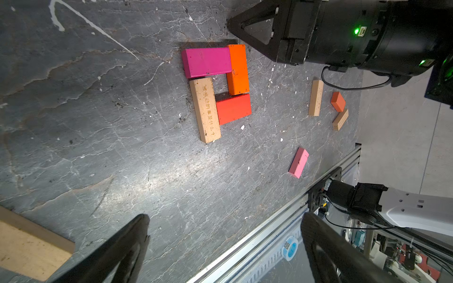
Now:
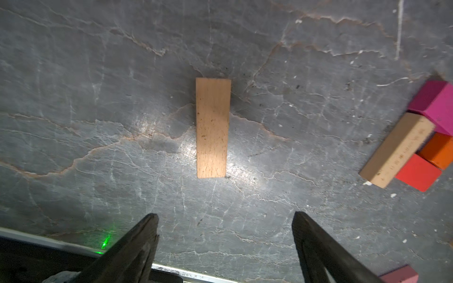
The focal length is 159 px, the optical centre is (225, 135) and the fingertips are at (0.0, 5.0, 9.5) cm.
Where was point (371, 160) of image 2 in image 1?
[199, 126]
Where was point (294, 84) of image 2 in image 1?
[65, 143]
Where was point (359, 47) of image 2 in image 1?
[94, 76]
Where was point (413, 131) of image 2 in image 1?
[198, 92]
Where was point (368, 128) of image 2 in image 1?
[173, 112]
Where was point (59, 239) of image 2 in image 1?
out of view
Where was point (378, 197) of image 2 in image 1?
[234, 138]
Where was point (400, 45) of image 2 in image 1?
[129, 49]
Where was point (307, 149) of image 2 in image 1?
[139, 165]
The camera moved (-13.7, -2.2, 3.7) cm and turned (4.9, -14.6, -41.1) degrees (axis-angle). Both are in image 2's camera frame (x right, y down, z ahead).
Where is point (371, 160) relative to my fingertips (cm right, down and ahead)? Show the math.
Match in image 1: (199, 126)
Lens distortion: small
Without the rotation = (199, 126) rotated by (-4.9, 14.6, 41.1) degrees = (244, 138)
Disparity in x = 244 − 371 = -127 px
Pixels from centre = 244 − 225 = 19 px
Depth = (focal length × move right − pixels from centre × move ahead) / disparity = (159 × (-13.7) − 19 × 3.7) / (-127) = (-2178.3 − 70.3) / (-127) = -2248.6 / (-127) = 17.7 cm
Right of the camera ≈ 16.4 cm
Down from the camera ≈ 2.6 cm
From the fingertips = (right, down, depth) − fingertips = (16.4, 2.6, 17.7) − (0.0, 5.0, 9.5) = (16.4, -2.4, 8.2) cm
If I closed now, would that point be between the fingertips? no
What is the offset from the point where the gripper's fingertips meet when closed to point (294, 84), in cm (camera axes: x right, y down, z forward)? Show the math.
Match in image 1: (65, 143)
Lens distortion: small
Without the rotation = (65, 143) rotated by (-4.9, 14.6, 41.1) degrees = (152, 78)
Disparity in x = 152 − 294 = -142 px
Pixels from centre = 152 − 225 = -73 px
Depth = (focal length × move right − pixels from centre × move ahead) / disparity = (159 × (-13.7) − (-73) × 3.7) / (-142) = (-2178.3 − (-270.1)) / (-142) = -1908.2 / (-142) = 13.4 cm
Right of the camera ≈ 5.9 cm
Down from the camera ≈ -4.1 cm
From the fingertips = (right, down, depth) − fingertips = (5.9, -4.1, 13.4) − (0.0, 5.0, 9.5) = (5.9, -9.1, 3.9) cm
If I closed now, would that point be between the fingertips? no
